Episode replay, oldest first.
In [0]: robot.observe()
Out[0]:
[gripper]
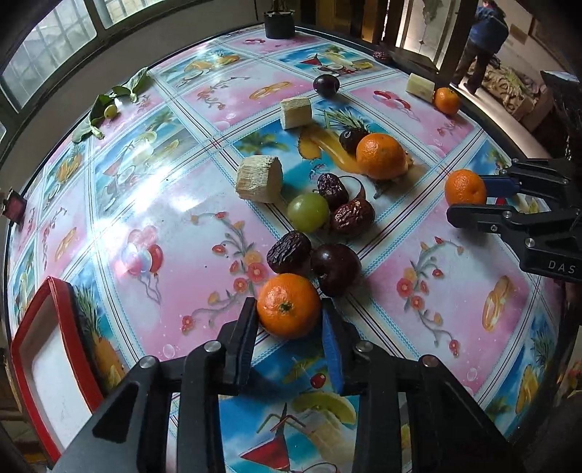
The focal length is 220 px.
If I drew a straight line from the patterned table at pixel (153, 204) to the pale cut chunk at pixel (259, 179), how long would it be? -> Approx. 10.0 cm
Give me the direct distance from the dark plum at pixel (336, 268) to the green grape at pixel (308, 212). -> Approx. 3.8 cm
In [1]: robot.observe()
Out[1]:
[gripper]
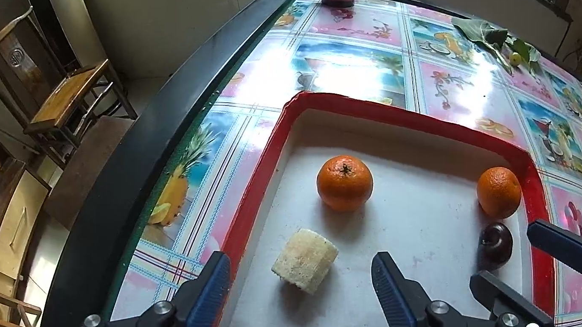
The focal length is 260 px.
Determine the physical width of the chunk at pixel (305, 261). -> Approx. 2.6 cm
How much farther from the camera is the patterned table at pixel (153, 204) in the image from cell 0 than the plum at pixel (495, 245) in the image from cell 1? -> 3.5 cm
